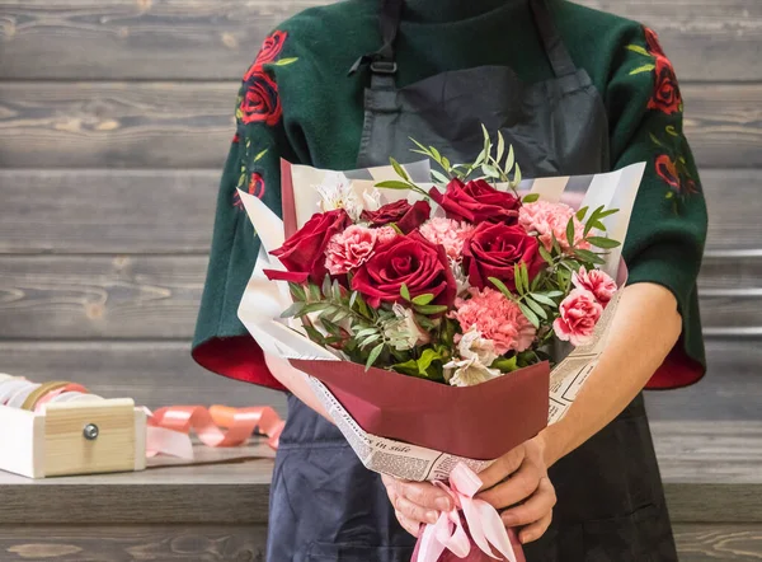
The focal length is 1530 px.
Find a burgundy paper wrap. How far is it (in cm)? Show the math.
Position in the image: (441, 407)
Edges: (291, 364), (545, 420)
Span in the image = √((545 - 291)² + (420 - 364)²) = 260 px
Actual span ≈ 23.2 cm
Depth = focal length × actual span / span in the image = 1530 × 23.2 / 260 = 136.5 cm
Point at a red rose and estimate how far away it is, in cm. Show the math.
Position in the image: (405, 271)
Edges: (352, 277), (450, 270)
Span in the image = √((450 - 352)² + (277 - 270)²) = 98 px
Actual span ≈ 8.7 cm
Depth = focal length × actual span / span in the image = 1530 × 8.7 / 98 = 135.8 cm
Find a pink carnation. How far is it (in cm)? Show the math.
Position in the image: (495, 319)
Edges: (456, 299), (532, 341)
Span in the image = √((532 - 456)² + (341 - 299)²) = 87 px
Actual span ≈ 7.7 cm
Depth = focal length × actual span / span in the image = 1530 × 7.7 / 87 = 135.4 cm
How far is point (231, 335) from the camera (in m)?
1.793
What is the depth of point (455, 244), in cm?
139.8
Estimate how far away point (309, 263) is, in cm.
140.8
